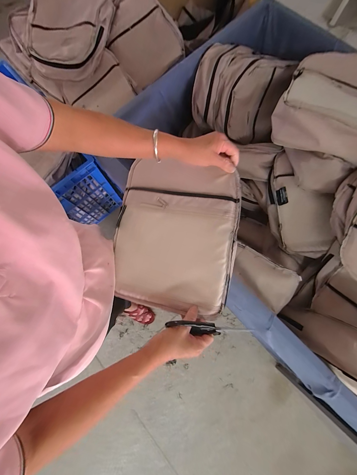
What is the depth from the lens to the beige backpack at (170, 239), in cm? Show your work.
Edges: (175, 160), (175, 312)
Actual size parallel to the image plane: about 34.8 cm
Size in pixels = 312 - 160 = 152 px
Focal length: about 200 px
Distance = focal length * actual size / size in pixels = 200 * 34.8 / 152 = 45.8 cm
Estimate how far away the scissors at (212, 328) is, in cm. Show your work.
Edges: (165, 324), (251, 332)
Actual size parallel to the image plane: about 16.7 cm
Size in pixels = sqrt((251 - 165)^2 + (332 - 324)^2) = 86 px
Distance = focal length * actual size / size in pixels = 200 * 16.7 / 86 = 38.8 cm
